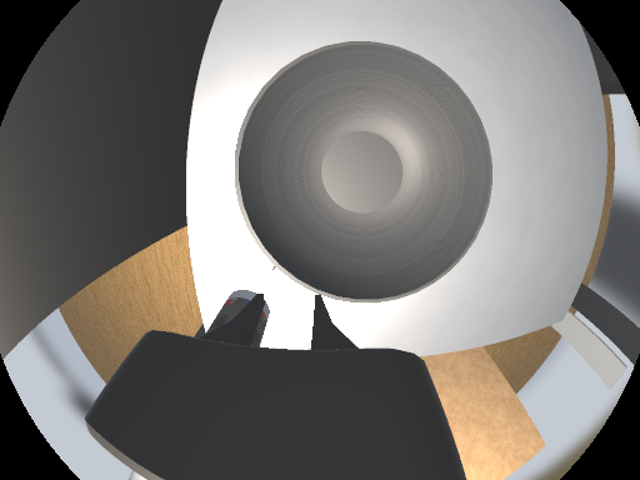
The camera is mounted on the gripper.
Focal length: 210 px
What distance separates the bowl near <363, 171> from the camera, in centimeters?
16.1 cm
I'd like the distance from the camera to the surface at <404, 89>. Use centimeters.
11.4 cm
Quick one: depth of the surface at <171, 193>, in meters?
0.559 m
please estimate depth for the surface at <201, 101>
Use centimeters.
14.1 cm
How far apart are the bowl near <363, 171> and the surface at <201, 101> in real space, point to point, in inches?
6.2 in
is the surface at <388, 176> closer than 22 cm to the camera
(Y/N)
Y
